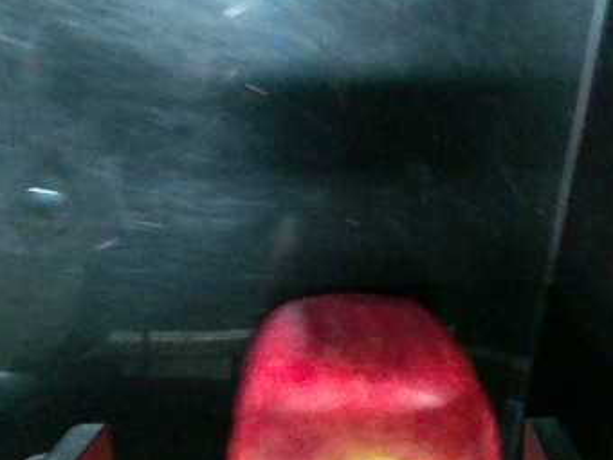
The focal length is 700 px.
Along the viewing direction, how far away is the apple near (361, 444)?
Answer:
The apple near (361, 444) has a depth from the camera of 16 centimetres.
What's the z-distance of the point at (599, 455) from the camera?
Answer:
Relative to the camera, the point at (599, 455) sits at a depth of 19 centimetres.
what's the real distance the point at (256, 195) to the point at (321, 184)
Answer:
The real-world distance between the point at (256, 195) and the point at (321, 184) is approximately 2 centimetres.
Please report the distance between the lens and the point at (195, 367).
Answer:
The distance between the lens and the point at (195, 367) is 22 centimetres.
